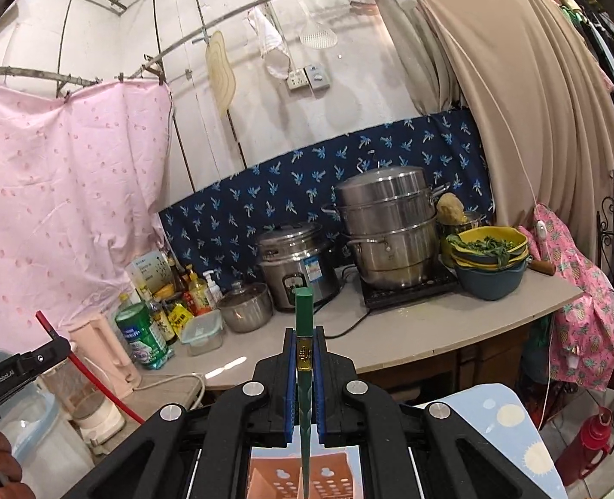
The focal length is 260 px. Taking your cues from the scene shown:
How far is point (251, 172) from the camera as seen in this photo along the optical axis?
1.024 m

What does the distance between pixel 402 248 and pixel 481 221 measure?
0.401m

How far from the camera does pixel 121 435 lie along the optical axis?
384 millimetres

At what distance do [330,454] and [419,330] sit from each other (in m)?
0.428

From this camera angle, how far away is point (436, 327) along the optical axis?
1.843ft

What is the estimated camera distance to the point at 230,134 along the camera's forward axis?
110.1cm

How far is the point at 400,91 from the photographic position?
983 mm

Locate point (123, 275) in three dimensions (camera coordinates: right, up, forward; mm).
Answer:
(-749, -92, 893)

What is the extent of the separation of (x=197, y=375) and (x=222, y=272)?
2.169 ft

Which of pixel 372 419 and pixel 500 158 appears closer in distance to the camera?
pixel 372 419

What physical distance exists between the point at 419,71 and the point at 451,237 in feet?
2.427

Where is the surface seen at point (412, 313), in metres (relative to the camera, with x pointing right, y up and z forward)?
(0.282, -0.166, 0.657)

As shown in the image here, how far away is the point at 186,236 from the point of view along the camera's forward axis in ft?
3.796

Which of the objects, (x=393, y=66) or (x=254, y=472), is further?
(x=393, y=66)

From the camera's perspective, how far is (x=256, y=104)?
105.8 cm

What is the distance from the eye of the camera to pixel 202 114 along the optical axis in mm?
1084

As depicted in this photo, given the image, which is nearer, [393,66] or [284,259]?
[284,259]

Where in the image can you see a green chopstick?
(304, 322)
